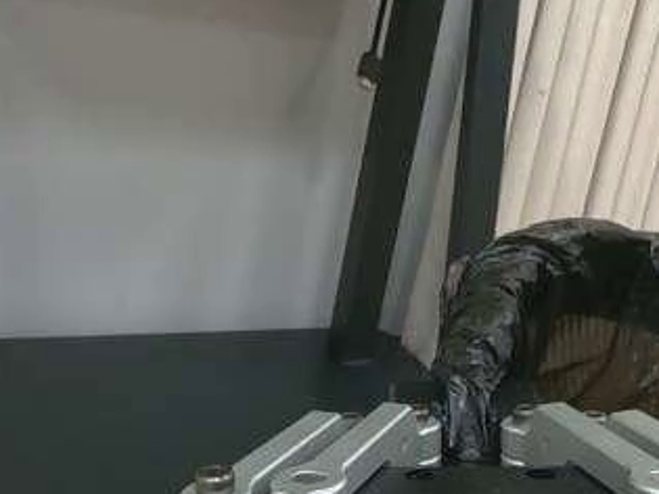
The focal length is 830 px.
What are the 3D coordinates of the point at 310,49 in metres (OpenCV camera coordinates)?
(-0.020, -0.219, 0.910)

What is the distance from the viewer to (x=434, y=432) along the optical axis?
0.19 m

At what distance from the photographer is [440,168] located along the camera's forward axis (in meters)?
0.94

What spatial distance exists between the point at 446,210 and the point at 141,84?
353mm

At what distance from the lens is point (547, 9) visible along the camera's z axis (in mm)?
833

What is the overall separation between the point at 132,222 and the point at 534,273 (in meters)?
0.70

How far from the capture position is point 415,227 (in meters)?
0.97

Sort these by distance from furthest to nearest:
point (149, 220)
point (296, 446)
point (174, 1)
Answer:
point (149, 220)
point (174, 1)
point (296, 446)

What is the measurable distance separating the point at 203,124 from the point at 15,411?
1.116ft

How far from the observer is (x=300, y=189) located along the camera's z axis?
3.168 feet

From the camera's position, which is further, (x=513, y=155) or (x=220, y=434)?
(x=513, y=155)

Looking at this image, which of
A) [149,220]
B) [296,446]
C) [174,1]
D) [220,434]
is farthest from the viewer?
[149,220]

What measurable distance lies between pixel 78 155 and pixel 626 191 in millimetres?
612

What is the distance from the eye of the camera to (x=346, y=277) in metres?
0.91

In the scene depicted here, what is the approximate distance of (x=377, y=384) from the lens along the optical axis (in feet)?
2.91

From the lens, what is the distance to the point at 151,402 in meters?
0.79

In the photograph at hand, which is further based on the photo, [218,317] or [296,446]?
[218,317]

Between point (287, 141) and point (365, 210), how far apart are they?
0.13 meters

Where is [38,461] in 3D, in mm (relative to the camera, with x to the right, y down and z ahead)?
(-225, 167, 677)

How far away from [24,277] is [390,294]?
402 millimetres

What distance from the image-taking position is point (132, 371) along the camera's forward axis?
83.6cm

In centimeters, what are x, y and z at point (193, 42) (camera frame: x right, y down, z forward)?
(-13.9, -21.1, 86.1)

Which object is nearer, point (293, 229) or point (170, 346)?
point (170, 346)
